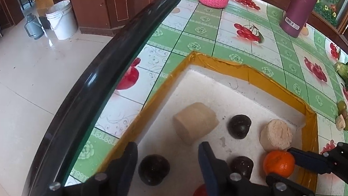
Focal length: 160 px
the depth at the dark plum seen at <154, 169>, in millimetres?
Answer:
The camera is 124 millimetres from the dark plum seen at <154, 169>.
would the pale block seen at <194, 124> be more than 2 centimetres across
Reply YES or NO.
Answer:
YES.
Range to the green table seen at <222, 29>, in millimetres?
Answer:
I'd say 267 millimetres.
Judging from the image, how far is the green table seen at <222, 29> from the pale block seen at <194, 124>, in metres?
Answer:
Best guess: 0.219 metres.
